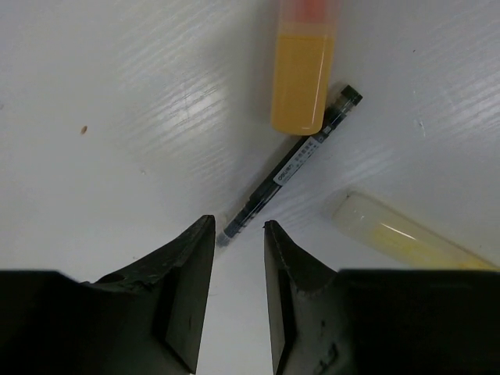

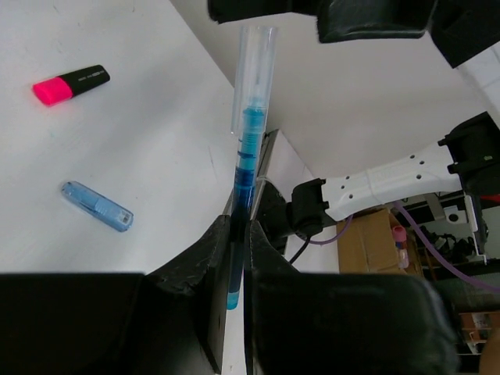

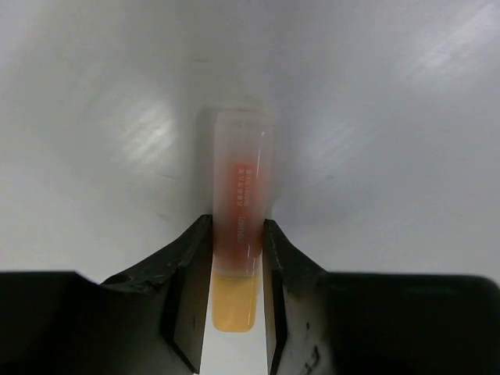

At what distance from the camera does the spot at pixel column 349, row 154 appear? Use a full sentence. From the look of it, the spot at pixel column 349, row 154 is 5.5 inches from the camera.
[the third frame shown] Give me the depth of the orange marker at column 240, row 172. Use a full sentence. The range from the camera to the orange marker at column 240, row 172 is 5.1 inches.
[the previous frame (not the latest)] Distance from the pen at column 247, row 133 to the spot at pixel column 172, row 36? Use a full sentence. Taking depth into account, the spot at pixel column 172, row 36 and the pen at column 247, row 133 are 21.7 inches apart.
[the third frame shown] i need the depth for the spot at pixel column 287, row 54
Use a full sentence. The camera is separated from the spot at pixel column 287, row 54 by 4.6 inches.
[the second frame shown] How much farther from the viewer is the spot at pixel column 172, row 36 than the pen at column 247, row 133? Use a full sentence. The range offset of the spot at pixel column 172, row 36 beyond the pen at column 247, row 133 is 18.0 inches.
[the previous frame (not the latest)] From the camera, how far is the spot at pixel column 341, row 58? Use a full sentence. The distance between the camera and the spot at pixel column 341, row 58 comes out to 25.8 inches.
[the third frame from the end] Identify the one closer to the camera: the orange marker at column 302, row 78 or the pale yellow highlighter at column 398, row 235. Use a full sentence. Of the orange marker at column 302, row 78 and the pale yellow highlighter at column 398, row 235, the lower depth value goes to the orange marker.
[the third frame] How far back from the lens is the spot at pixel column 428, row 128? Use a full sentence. The spot at pixel column 428, row 128 has a depth from the camera of 5.4 inches.
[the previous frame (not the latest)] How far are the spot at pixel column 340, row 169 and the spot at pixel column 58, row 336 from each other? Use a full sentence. The estimated distance from the spot at pixel column 58, row 336 to the spot at pixel column 340, row 169 is 34.1 inches.
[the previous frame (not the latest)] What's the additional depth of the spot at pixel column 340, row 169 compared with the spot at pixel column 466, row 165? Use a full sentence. Subtracting the depth of the spot at pixel column 466, row 165 from that of the spot at pixel column 340, row 169 gives 17.7 inches.
